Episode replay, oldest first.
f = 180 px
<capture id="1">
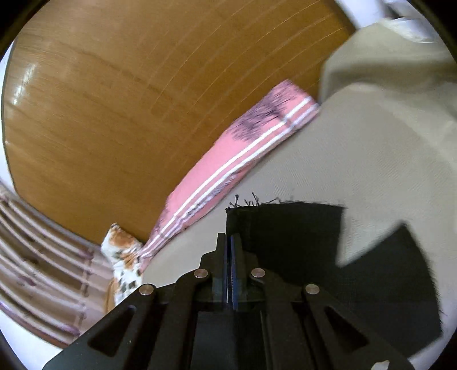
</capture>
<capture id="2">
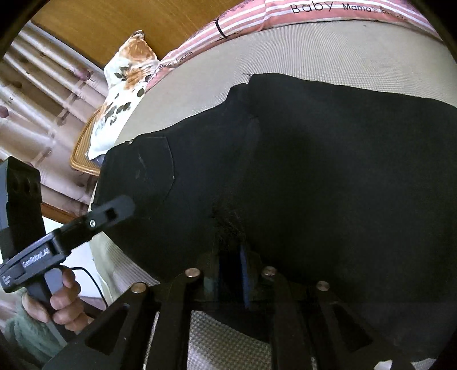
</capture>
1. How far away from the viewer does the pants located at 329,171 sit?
Approx. 4.4 inches
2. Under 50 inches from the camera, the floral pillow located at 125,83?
Yes
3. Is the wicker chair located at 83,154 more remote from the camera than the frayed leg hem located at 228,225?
Yes
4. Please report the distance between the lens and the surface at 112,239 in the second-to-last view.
Approx. 35.2 inches
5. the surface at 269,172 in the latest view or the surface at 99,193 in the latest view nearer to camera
The surface at 269,172 in the latest view
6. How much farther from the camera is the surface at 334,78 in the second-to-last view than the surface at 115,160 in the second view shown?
2.9 inches
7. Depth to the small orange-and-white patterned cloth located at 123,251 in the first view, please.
Approx. 36.4 inches
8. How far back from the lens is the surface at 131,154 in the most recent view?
Approx. 9.9 inches
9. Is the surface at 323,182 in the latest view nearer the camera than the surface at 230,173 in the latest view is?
Yes
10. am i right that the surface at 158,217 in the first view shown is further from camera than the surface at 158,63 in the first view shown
Yes
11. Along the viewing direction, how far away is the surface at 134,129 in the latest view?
Approx. 16.8 inches
